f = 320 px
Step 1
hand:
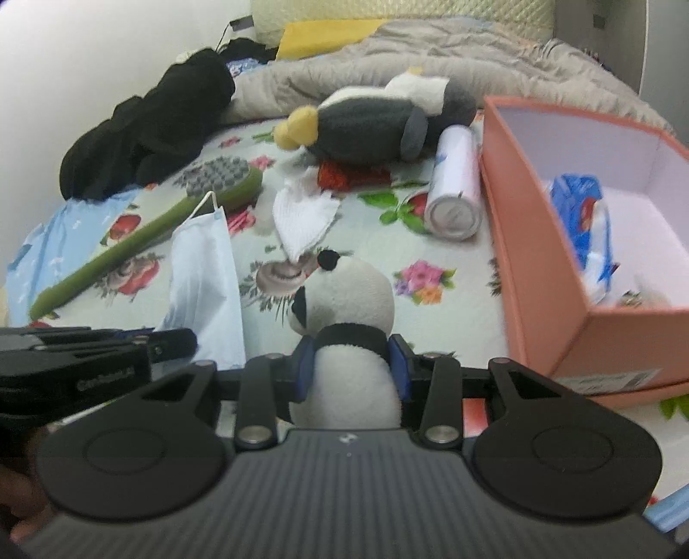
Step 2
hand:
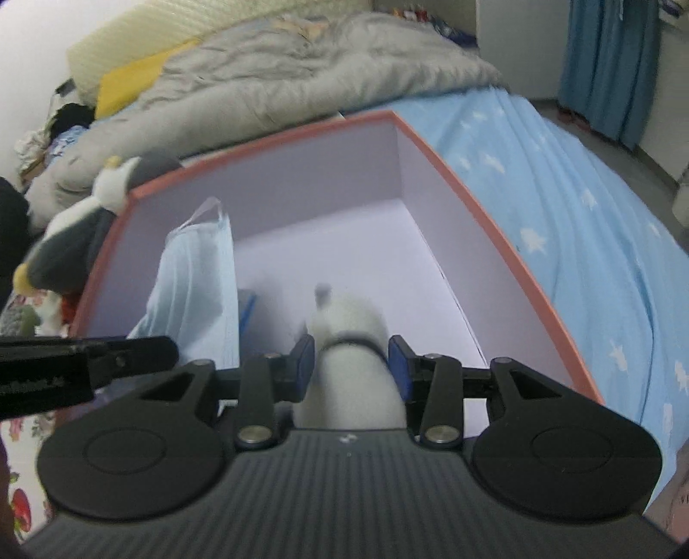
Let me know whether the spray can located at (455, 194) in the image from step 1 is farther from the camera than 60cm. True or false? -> false
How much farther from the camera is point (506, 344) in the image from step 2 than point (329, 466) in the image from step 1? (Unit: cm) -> 14
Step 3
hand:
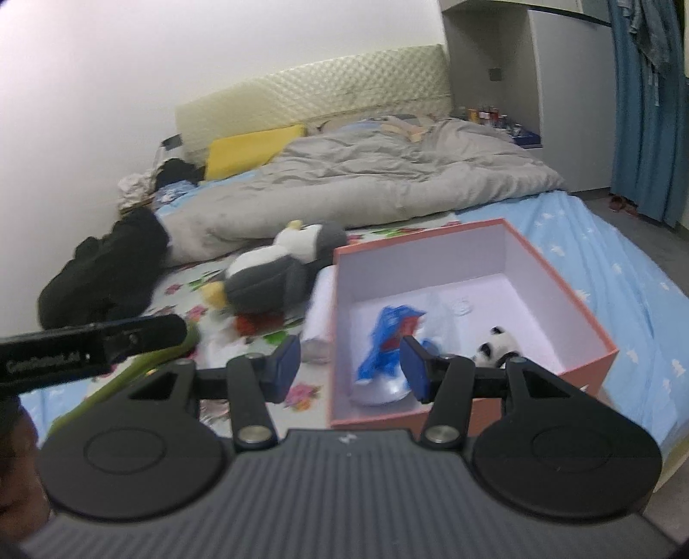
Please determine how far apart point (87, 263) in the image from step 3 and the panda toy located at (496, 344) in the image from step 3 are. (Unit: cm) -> 99
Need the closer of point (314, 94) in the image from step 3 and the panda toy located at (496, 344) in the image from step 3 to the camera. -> panda toy located at (496, 344) in the image from step 3
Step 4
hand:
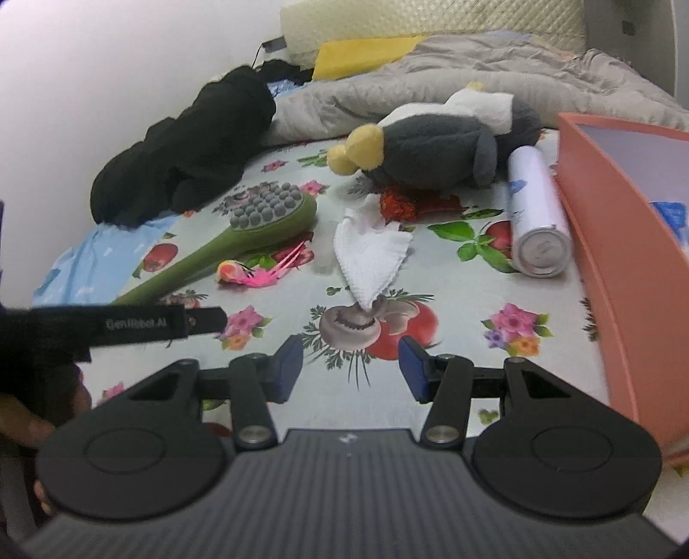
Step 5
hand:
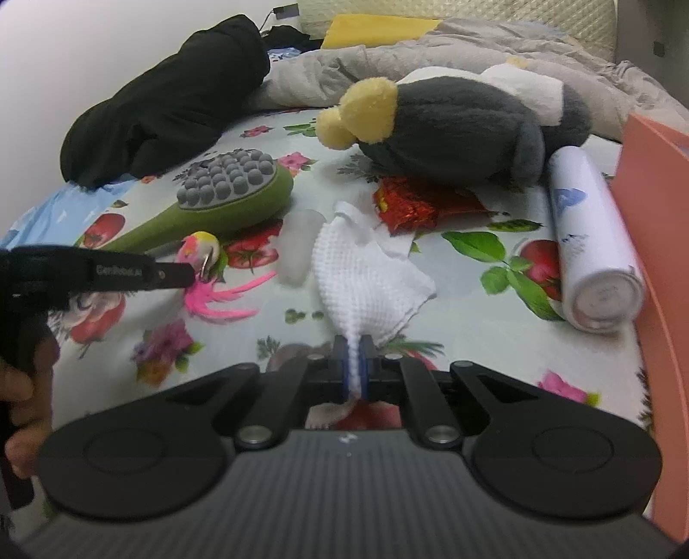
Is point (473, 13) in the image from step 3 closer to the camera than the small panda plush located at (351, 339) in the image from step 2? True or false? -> false
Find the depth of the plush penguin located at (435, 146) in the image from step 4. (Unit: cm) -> 31
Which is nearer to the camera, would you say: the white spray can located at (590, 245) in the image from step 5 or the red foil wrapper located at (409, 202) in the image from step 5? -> white spray can
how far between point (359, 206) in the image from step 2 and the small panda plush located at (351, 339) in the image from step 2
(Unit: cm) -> 26
